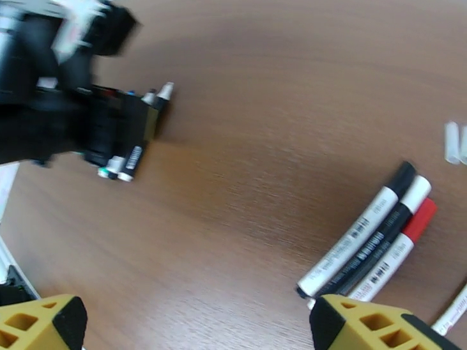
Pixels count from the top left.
Q: Give the two-axis move, ignoring depth, that centers the gripper on the black cap at (402, 179).
A: right 159 millimeters and up 3 millimeters
Q: Given the gripper's current pointing direction, how far ahead of the fingertips is the white marker at (391, 193)?
A: 92 millimeters
Q: How far is the red cap at (421, 218) in front of your fingers, counting only the gripper's forward direction?
A: 65 millimeters
Q: Would you need to slide right to line up with the white marker at (391, 193)?
A: yep
Q: How far into the scene is the black cap at (402, 179), counting from the camera?
A: 174 millimeters
Q: Right or left: which way to slide the gripper toward the red cap at (421, 218)?
A: right
